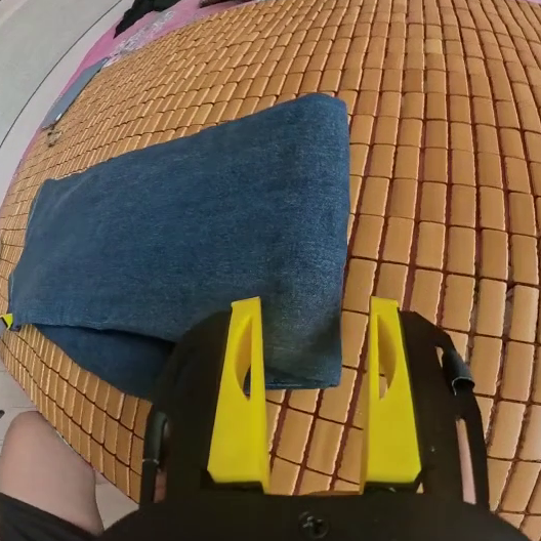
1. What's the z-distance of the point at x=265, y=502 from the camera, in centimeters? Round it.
4
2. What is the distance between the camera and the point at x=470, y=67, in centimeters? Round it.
22
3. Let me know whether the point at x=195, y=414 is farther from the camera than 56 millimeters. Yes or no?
yes
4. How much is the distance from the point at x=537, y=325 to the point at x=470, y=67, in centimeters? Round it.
28
